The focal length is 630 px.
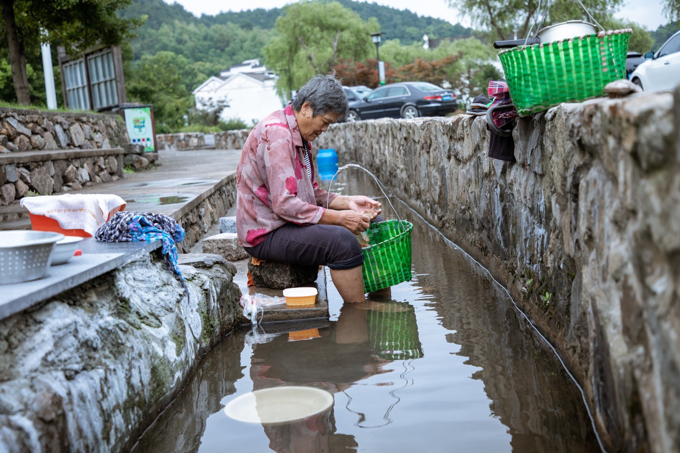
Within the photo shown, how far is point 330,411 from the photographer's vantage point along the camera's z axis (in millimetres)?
2535

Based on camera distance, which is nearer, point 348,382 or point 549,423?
point 549,423

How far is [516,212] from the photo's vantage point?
3930 millimetres

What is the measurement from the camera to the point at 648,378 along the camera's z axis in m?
1.62

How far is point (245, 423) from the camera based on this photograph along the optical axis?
2510 millimetres

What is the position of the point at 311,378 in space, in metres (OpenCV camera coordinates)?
(-0.13, 0.70, 2.88)

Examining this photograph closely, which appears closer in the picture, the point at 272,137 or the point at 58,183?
the point at 272,137

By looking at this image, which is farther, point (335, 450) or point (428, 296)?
point (428, 296)

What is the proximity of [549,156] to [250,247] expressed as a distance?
5.93ft

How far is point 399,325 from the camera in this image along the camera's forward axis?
358 cm

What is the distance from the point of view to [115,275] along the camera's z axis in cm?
266

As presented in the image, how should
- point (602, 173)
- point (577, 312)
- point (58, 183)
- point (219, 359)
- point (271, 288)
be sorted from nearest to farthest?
point (602, 173)
point (577, 312)
point (219, 359)
point (271, 288)
point (58, 183)

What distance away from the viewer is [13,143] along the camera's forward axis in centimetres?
809

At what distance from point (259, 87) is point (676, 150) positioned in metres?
60.8

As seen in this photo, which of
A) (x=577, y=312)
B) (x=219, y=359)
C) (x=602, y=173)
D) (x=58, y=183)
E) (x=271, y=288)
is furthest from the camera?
(x=58, y=183)

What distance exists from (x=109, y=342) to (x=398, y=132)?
7.40 metres

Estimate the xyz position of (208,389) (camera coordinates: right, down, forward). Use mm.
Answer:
(-604, 749, 2893)

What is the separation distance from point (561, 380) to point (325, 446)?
3.55ft

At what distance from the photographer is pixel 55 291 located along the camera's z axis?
2090mm

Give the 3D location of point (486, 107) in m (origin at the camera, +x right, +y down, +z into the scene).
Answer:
(1.03, -0.84, 4.45)

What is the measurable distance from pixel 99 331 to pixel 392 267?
6.76ft

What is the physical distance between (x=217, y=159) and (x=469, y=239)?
10.8 m

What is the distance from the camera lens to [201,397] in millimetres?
2811
